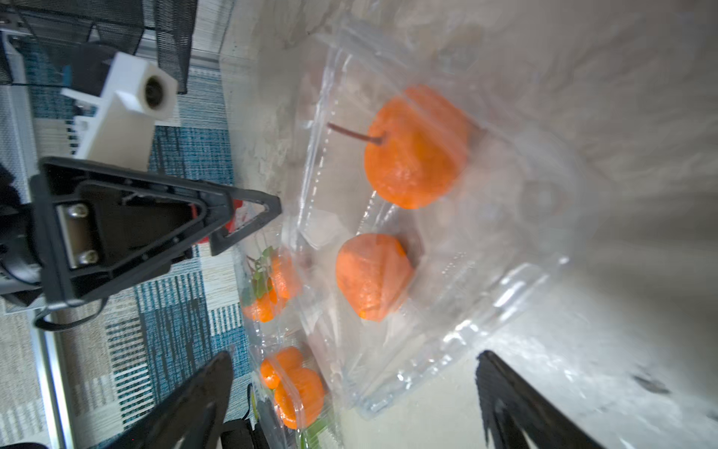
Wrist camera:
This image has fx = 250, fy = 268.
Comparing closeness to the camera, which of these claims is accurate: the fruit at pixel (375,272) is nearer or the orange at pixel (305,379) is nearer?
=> the fruit is nearer
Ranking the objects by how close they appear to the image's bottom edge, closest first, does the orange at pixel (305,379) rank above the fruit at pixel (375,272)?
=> yes
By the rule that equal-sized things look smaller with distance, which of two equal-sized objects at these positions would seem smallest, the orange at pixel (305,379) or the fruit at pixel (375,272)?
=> the orange
